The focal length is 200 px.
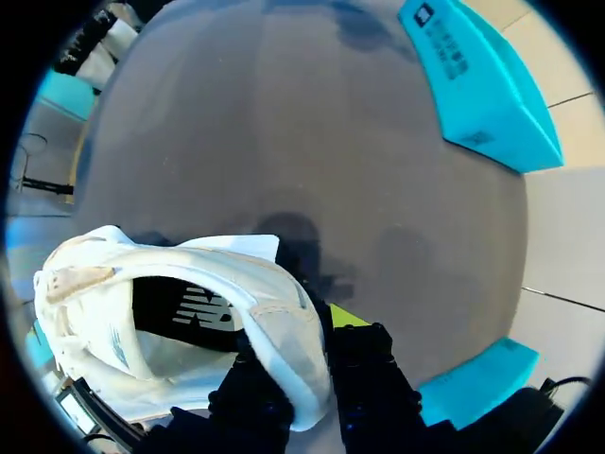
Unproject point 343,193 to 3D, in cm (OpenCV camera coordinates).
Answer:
(2.9, -4.1, 20.5)

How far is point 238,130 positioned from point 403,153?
193 mm

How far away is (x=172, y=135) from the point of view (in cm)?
17.5

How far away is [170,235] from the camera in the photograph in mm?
182

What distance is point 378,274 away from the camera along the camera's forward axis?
215 mm

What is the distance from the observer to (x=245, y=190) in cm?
19.2

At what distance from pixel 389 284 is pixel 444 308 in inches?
4.58

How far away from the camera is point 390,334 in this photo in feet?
0.731

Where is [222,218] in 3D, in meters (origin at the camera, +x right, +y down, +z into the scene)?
(-0.097, -0.014, 0.190)

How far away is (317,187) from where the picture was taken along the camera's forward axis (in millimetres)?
201

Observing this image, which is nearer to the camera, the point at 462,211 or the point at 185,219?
the point at 185,219

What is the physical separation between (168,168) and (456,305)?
0.435 m

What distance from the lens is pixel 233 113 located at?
0.606 feet

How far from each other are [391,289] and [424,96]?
0.282m

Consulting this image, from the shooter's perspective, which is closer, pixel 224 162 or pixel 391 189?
pixel 224 162

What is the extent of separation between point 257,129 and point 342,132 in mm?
94

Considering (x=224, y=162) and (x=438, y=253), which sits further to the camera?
(x=438, y=253)

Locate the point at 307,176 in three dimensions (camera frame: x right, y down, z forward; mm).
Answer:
(-8, -58, 199)

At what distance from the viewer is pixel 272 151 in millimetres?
193

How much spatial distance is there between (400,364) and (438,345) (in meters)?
0.073

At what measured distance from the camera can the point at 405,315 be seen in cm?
22.4
